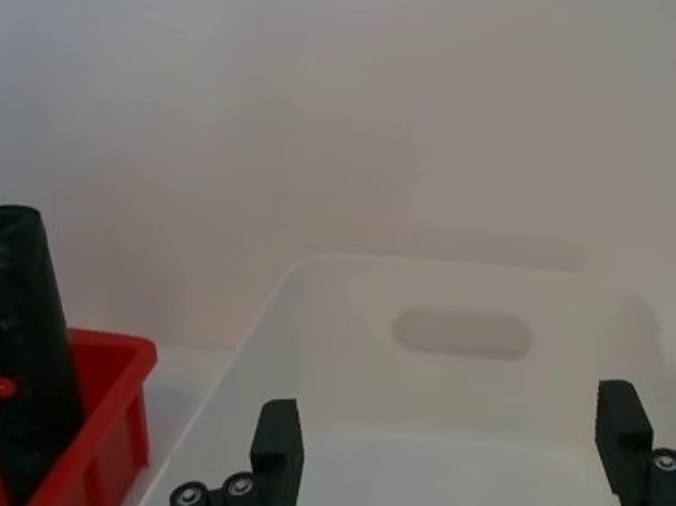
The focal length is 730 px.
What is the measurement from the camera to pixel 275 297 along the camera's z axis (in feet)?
1.228

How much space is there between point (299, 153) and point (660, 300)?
25.0 centimetres

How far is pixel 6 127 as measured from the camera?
487mm

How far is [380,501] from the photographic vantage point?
0.397 metres

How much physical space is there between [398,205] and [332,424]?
138 mm

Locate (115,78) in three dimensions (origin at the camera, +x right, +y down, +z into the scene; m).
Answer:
(-0.136, -0.108, 0.456)

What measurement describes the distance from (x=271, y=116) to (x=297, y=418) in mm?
310

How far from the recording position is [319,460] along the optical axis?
0.423 metres

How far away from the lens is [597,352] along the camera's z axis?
38.6cm

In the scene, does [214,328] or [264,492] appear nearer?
[264,492]

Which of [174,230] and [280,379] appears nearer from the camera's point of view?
[280,379]

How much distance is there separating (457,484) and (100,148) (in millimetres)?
301

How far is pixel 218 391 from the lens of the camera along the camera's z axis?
308 mm

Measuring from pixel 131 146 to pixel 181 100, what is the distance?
0.048m

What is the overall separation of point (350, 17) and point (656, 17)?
172mm

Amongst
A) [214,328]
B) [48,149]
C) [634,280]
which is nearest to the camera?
[634,280]

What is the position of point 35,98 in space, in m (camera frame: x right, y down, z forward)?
(-0.188, -0.098, 0.473)

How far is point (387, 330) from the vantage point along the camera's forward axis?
41.8 centimetres

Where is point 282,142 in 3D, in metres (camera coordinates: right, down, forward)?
(-0.034, -0.069, 0.454)

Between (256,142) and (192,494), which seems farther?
(256,142)

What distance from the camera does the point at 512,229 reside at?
1.473 feet

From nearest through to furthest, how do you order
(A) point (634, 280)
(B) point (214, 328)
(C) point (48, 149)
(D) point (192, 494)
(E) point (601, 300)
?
(D) point (192, 494) → (E) point (601, 300) → (A) point (634, 280) → (C) point (48, 149) → (B) point (214, 328)

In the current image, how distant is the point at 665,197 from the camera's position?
1.376 ft
